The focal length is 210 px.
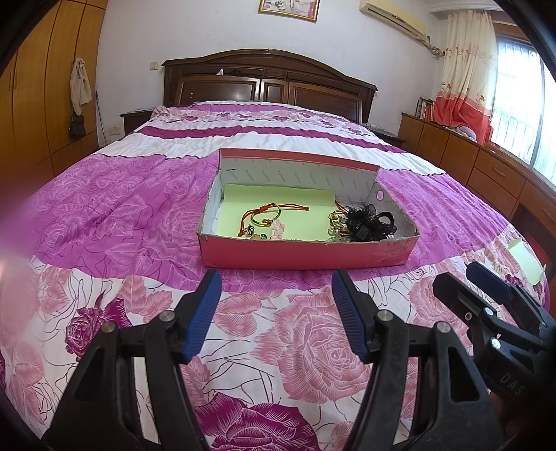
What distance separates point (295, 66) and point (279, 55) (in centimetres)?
18.2

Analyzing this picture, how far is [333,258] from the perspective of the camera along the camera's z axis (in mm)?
226

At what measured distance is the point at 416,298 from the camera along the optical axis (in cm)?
20.7

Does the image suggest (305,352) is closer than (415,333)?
No

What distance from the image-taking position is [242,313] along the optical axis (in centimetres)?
18.3

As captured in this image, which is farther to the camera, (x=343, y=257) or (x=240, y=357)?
(x=343, y=257)

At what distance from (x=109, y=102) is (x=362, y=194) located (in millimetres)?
2457

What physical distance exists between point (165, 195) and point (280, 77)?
1819 millimetres

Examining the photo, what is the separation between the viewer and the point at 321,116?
1405 millimetres

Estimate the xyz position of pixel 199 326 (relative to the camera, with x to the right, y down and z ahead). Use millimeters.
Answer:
(-32, 44, 77)

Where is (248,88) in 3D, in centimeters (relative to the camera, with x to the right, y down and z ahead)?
(-22.2, -114.7, 157.8)

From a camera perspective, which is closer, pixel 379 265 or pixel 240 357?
pixel 240 357

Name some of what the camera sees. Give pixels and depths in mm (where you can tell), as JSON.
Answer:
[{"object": "red cardboard box", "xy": [306, 252], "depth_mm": 215}, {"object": "black feathered hair clip", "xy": [370, 222], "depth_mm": 261}, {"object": "green paper sheet", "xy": [526, 260]}, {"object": "red-and-green cord bracelet", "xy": [266, 215]}]

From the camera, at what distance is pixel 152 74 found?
1.41 m

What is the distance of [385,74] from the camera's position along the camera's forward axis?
5.373 feet

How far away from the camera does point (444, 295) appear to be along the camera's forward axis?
3.88 inches

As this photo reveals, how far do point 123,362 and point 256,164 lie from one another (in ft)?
1.01

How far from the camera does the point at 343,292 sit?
0.10 m
